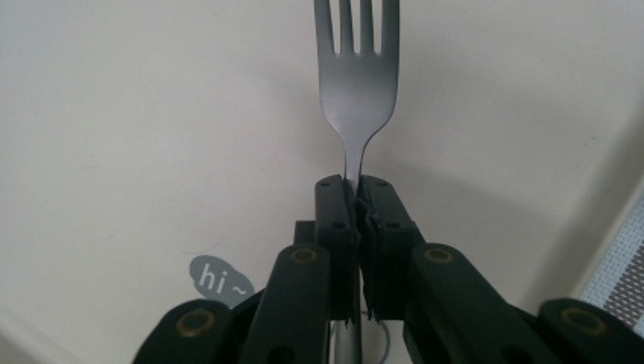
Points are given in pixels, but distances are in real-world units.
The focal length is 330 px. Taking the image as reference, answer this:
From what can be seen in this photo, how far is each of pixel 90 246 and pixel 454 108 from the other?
0.175 meters

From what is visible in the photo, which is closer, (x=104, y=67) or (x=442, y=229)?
(x=442, y=229)

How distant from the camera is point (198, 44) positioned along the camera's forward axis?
14.9 cm

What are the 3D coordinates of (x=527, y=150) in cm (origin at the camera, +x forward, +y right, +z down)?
(12.4, 7.8, -1.2)

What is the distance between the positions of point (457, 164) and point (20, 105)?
21.0 centimetres

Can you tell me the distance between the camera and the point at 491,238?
12.6cm

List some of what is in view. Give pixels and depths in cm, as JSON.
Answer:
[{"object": "metal fork", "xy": [357, 75], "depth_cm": 8.2}]

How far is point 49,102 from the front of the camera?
16.2 centimetres

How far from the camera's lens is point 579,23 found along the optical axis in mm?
121

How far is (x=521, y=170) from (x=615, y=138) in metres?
0.033

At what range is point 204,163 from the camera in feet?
0.482

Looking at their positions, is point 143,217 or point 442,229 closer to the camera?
point 442,229

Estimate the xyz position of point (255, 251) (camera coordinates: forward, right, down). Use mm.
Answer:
(142, -28, 30)

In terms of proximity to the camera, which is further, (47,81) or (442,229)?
(47,81)

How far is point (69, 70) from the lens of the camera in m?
0.161

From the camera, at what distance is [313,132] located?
13.9 centimetres

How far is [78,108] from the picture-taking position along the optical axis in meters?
0.159

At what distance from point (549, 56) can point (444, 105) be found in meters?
0.041
